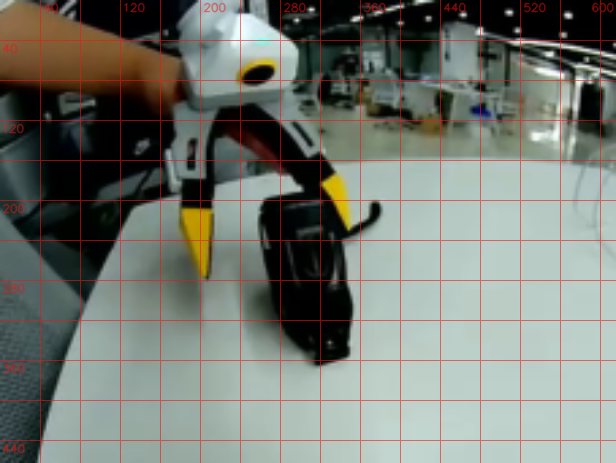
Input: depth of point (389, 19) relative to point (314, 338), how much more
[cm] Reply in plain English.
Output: From the viewpoint, point (389, 19) is farther than point (314, 338) by approximately 465.4 cm.
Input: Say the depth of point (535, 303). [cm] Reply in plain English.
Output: The camera sees point (535, 303) at a depth of 24.8 cm.
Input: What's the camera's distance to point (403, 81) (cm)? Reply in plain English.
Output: Point (403, 81) is at a depth of 464.9 cm.
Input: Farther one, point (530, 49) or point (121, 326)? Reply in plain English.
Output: Measured from the camera, the farther of point (530, 49) and point (121, 326) is point (530, 49).
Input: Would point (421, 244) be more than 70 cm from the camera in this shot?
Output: no
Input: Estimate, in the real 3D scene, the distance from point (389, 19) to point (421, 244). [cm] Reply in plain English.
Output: Straight-line distance, point (389, 19) to point (421, 244): 583.9 cm.
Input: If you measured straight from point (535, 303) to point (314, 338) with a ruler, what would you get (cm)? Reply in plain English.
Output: The vector from point (535, 303) to point (314, 338) has a length of 19.1 cm.
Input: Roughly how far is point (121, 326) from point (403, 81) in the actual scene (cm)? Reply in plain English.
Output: Going straight from point (121, 326) to point (403, 81) covers 516.5 cm.
